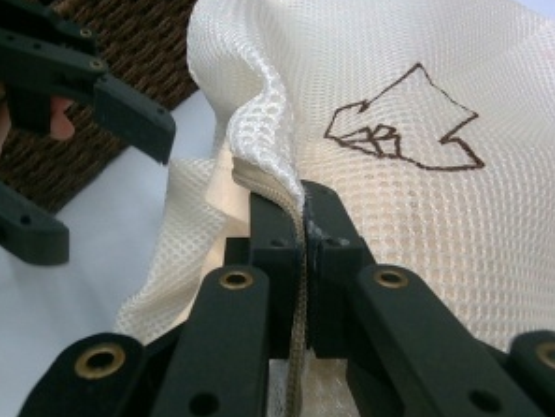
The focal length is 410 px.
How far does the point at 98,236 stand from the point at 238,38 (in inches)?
9.09

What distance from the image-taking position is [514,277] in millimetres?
135

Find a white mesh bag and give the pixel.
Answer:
(471, 167)

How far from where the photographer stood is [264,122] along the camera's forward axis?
0.12 metres

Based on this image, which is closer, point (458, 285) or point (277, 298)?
point (277, 298)

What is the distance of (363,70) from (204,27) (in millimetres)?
79

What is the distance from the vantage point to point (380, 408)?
0.225 feet

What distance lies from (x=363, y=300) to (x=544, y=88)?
8.44 inches

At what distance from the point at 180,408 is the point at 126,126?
149 millimetres

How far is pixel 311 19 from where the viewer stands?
0.673 ft

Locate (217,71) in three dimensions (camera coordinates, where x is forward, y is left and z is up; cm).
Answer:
(15.5, 2.3, 5.3)

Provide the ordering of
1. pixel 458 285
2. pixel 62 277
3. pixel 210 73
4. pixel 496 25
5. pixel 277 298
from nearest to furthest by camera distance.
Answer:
pixel 277 298 < pixel 458 285 < pixel 210 73 < pixel 496 25 < pixel 62 277

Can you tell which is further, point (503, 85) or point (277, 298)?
point (503, 85)

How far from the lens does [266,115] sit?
0.12m

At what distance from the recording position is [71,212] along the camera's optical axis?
35.5 centimetres

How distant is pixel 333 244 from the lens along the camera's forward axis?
84mm

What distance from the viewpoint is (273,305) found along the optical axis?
0.08 metres

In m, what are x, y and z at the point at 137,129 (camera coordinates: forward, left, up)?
(0.172, 0.060, 0.034)
